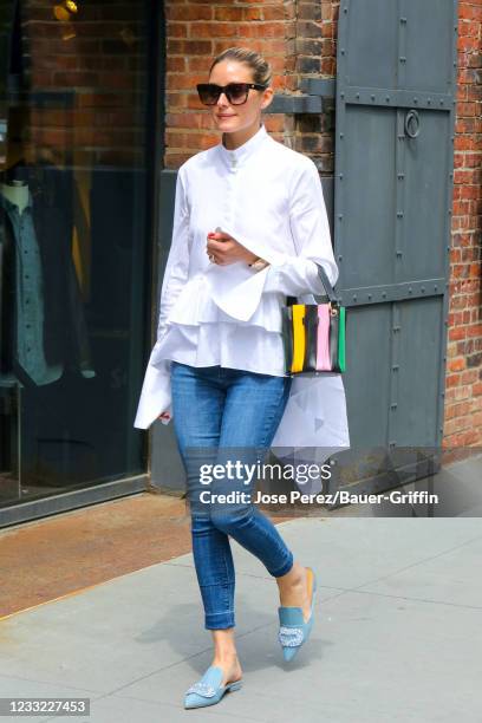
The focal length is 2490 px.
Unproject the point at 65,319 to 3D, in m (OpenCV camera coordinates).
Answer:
(-0.84, -0.20, 11.94)

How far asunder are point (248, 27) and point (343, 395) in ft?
13.1

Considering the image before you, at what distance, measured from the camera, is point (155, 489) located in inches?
494

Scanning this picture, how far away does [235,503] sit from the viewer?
773 centimetres

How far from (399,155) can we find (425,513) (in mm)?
1834

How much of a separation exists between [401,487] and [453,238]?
147cm

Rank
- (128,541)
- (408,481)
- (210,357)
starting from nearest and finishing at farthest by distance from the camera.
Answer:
(210,357) → (128,541) → (408,481)

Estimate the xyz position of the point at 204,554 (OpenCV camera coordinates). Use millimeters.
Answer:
(-115, 614, 7900)

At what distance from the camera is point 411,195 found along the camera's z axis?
13.0 meters

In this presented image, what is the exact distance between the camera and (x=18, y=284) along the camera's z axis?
11.5m

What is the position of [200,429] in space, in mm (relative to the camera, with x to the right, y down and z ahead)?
(-129, 215, 7863)

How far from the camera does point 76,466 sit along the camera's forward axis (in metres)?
12.1

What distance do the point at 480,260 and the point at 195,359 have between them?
6699 mm

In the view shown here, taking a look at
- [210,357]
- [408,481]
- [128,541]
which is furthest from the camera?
[408,481]

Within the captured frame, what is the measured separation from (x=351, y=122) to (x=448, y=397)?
2464 millimetres

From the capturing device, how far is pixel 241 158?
26.1ft

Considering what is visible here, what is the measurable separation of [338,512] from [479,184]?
2.76 meters

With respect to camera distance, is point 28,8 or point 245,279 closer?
point 245,279

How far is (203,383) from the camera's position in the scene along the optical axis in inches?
313

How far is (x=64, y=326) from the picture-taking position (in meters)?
11.9

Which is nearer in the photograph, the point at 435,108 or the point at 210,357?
the point at 210,357

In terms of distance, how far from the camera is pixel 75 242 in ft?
39.1
